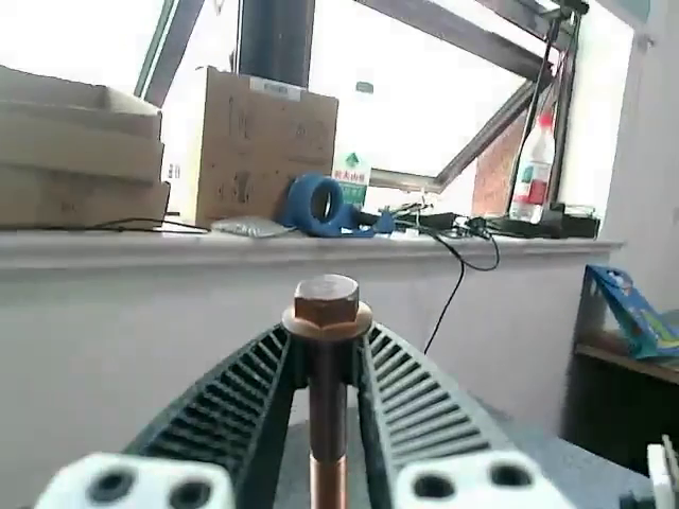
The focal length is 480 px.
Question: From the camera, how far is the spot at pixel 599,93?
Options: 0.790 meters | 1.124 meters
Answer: 1.124 meters

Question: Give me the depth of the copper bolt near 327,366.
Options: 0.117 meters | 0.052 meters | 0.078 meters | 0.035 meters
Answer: 0.117 meters

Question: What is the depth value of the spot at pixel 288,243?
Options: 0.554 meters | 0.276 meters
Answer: 0.554 meters

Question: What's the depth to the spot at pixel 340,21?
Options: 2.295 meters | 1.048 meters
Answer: 1.048 meters

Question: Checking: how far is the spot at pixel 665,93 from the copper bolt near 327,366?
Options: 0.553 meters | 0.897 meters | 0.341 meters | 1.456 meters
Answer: 1.456 meters

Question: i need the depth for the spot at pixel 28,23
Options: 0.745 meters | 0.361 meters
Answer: 0.745 meters

